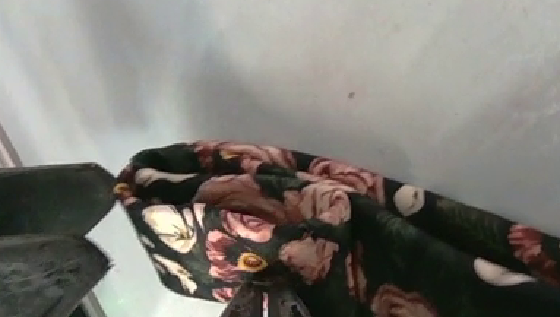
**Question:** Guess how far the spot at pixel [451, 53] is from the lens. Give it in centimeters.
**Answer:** ~10.9 cm

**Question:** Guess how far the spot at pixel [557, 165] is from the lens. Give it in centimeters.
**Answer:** ~10.0 cm

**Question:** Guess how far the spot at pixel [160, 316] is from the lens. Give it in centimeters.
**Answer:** ~24.8 cm

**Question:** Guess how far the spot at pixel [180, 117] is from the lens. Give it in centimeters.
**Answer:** ~18.6 cm

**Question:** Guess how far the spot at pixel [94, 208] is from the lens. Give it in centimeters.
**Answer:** ~19.0 cm

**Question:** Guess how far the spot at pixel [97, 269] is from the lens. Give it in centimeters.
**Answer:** ~15.0 cm

